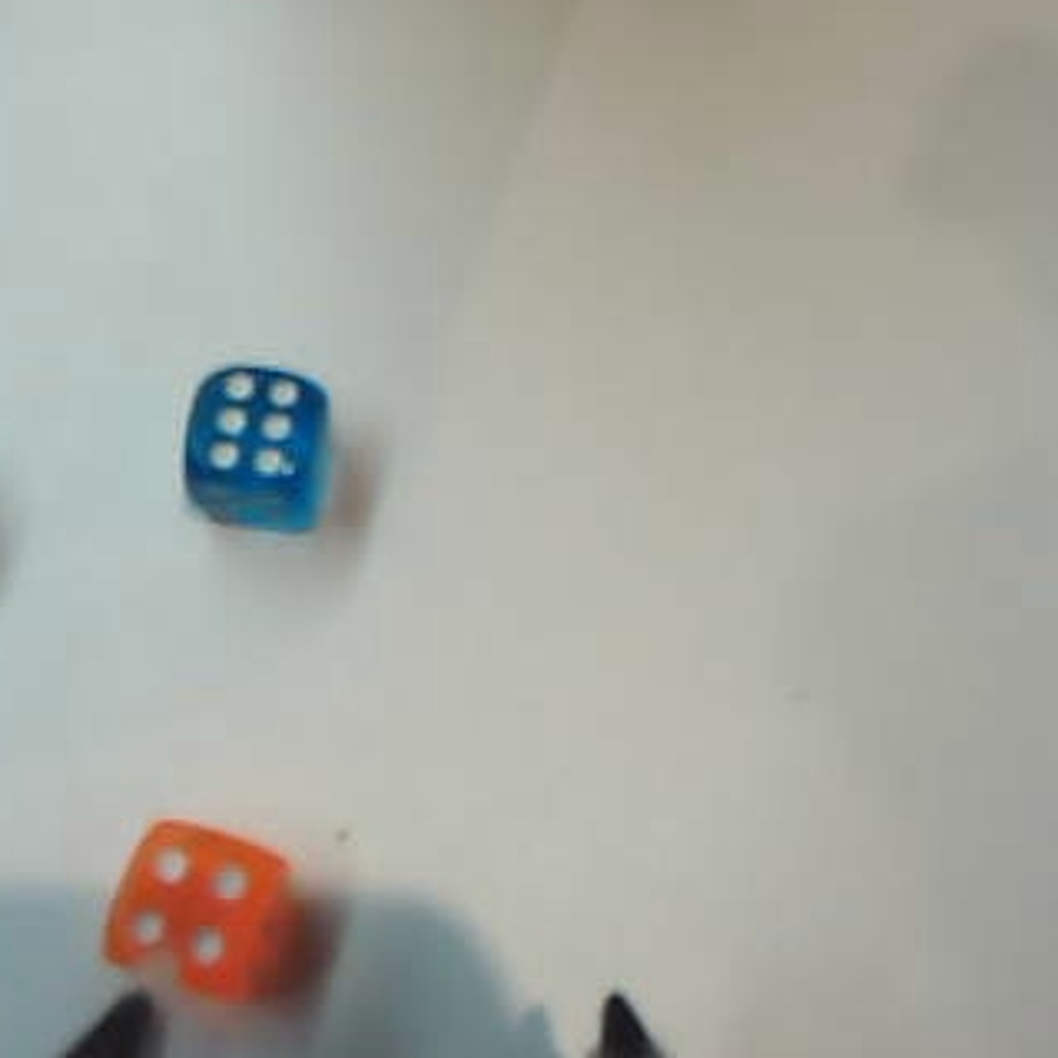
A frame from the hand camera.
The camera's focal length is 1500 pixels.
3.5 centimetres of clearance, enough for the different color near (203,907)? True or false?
true
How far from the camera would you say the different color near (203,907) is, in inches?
4.6 inches
